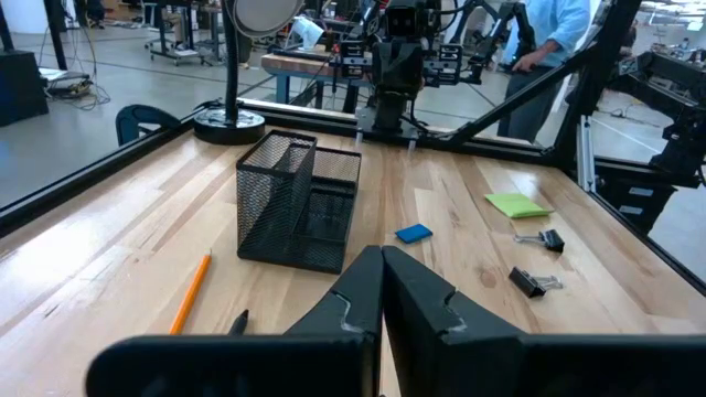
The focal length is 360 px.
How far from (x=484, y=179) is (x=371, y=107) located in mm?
351

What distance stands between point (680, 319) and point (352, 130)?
0.588 metres

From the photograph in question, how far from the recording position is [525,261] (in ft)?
1.381

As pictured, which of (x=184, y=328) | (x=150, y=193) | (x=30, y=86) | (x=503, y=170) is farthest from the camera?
(x=30, y=86)

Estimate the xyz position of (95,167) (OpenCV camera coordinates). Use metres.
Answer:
(-0.338, -0.045, 0.460)

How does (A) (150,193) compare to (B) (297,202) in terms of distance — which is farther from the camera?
(A) (150,193)

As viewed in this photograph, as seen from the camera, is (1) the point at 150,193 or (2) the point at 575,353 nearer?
(2) the point at 575,353

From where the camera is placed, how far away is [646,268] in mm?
441

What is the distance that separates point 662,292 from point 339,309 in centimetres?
48.9

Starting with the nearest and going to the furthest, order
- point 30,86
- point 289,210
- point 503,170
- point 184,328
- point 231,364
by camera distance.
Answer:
point 231,364 < point 184,328 < point 289,210 < point 503,170 < point 30,86

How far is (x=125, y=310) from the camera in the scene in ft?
0.940

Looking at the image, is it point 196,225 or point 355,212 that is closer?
point 196,225

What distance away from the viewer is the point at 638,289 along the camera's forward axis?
39.9 centimetres

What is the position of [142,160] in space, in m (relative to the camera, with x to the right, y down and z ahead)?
(-0.319, -0.061, 0.532)

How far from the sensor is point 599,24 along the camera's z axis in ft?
2.124

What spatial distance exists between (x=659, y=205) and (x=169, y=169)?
37.34 inches

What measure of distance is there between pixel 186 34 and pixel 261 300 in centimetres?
588.4

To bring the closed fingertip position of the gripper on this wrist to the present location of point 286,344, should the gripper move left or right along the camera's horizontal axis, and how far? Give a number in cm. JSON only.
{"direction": "left", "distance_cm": 1.7}

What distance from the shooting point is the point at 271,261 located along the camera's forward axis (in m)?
0.361

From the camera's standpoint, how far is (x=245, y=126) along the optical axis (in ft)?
2.122

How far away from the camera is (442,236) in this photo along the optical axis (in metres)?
0.449

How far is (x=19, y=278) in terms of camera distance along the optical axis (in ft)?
0.987

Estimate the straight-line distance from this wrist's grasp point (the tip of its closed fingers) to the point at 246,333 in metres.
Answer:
0.216

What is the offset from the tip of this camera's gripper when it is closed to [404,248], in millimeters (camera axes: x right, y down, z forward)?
(47, 36, 306)

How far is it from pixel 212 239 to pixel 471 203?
1.216 feet

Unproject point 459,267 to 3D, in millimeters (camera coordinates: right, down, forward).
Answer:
(115, 73, 396)

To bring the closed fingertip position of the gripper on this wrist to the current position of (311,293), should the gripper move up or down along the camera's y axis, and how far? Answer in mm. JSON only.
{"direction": "down", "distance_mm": 66}
